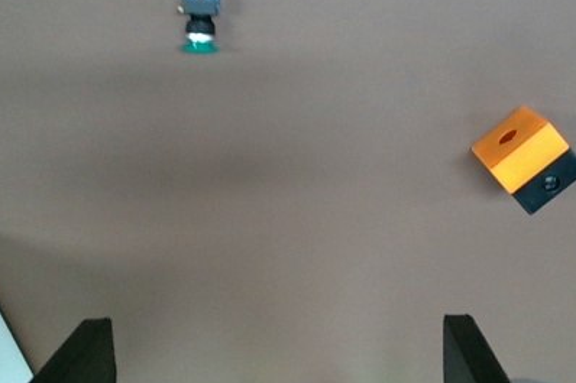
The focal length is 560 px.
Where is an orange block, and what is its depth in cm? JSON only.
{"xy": [517, 151], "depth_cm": 53.1}
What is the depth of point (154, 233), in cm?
63.5
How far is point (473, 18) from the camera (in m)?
0.57
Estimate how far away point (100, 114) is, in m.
0.60
